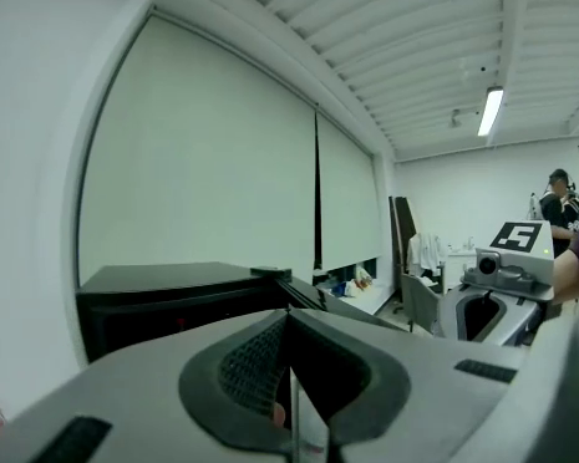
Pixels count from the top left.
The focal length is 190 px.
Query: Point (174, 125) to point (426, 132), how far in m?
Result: roughly 3.74 metres
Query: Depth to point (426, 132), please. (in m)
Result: roughly 2.65 metres
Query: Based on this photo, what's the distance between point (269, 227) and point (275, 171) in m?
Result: roughly 0.44 metres
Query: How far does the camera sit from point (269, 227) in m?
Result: roughly 1.36 metres
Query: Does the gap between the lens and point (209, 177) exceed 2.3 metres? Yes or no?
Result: no
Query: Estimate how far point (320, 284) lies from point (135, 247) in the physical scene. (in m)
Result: roughly 1.94 metres
